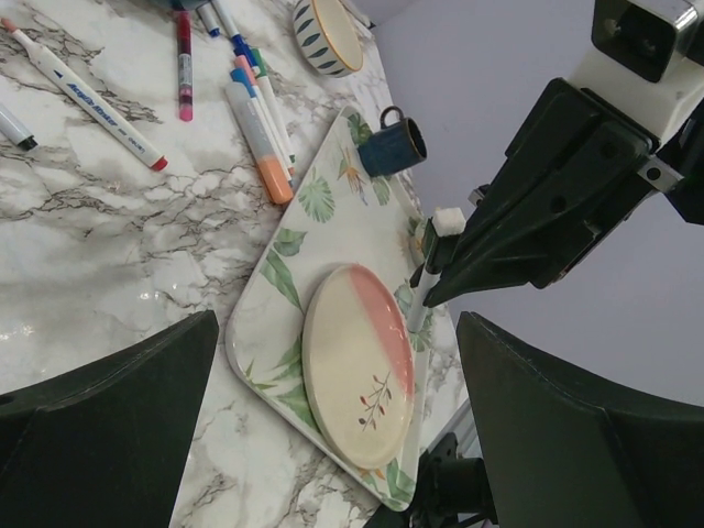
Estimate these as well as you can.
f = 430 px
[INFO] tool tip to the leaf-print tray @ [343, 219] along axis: 29.6 cm
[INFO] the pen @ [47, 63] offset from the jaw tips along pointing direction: 17.3 cm
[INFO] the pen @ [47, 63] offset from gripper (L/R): left by 17.4 cm
